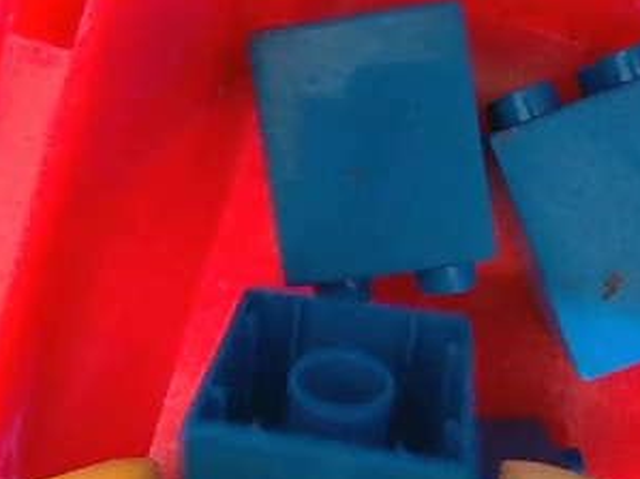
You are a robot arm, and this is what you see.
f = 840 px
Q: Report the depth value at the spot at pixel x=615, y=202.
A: 120 millimeters
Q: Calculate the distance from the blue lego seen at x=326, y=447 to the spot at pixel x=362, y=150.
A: 46 millimeters
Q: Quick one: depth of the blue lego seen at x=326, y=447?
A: 89 millimeters
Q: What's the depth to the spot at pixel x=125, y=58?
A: 88 millimeters
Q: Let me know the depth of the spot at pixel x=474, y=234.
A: 119 millimeters
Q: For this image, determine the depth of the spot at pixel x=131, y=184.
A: 106 millimeters
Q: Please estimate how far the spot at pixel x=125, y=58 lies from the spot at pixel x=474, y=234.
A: 55 millimeters
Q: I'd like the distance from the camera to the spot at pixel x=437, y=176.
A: 119 millimeters
